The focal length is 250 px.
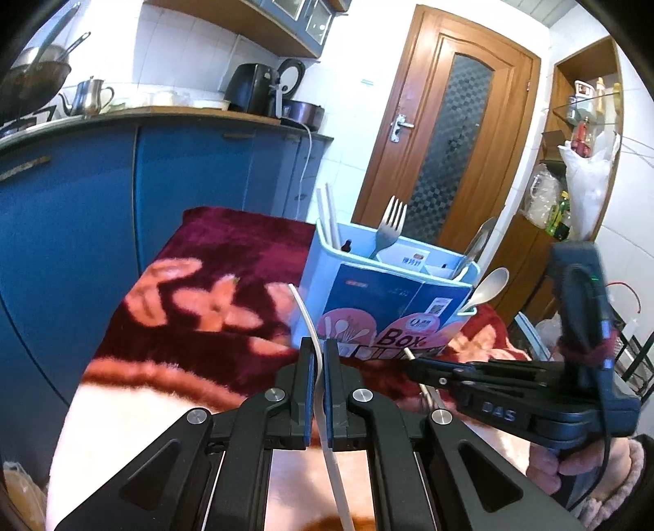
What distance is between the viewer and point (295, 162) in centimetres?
113.8

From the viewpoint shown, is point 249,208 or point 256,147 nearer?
point 256,147

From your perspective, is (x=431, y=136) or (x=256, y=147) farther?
(x=431, y=136)

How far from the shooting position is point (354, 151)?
4.516 ft

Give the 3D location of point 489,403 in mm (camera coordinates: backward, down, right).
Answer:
(-94, 62, 84)

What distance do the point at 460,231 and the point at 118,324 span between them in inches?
63.49

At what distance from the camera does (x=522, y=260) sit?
0.908 metres

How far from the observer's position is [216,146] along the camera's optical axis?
607 millimetres

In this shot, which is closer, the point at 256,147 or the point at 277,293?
the point at 277,293

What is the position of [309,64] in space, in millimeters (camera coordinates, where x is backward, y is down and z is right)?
(-1168, -1368, -76)

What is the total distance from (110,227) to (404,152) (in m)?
1.415

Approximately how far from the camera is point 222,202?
767 mm

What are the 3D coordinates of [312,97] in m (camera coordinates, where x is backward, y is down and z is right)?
(-1.282, -1.138, -0.054)

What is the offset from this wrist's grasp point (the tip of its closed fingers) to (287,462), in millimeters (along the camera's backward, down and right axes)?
(-7, 90, -23)

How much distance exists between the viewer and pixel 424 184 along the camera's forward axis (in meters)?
1.320

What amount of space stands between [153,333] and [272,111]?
1112 mm

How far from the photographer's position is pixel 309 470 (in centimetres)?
13.6

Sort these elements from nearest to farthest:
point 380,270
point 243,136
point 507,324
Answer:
point 380,270 < point 243,136 < point 507,324

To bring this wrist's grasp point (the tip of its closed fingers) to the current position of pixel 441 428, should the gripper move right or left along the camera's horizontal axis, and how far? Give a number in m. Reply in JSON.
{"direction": "right", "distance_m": 0.035}

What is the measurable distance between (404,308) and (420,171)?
1.368m

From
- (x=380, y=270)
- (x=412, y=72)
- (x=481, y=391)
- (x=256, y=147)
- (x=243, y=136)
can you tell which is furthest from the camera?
(x=412, y=72)

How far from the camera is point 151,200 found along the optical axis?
0.481 metres

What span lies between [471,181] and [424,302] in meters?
1.418

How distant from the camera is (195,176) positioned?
59.1 centimetres

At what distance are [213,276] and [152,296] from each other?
8.0 cm

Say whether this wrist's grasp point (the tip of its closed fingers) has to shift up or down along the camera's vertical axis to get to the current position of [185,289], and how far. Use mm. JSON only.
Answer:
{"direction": "up", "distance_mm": 23}

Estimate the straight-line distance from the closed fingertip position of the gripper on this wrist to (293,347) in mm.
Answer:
117
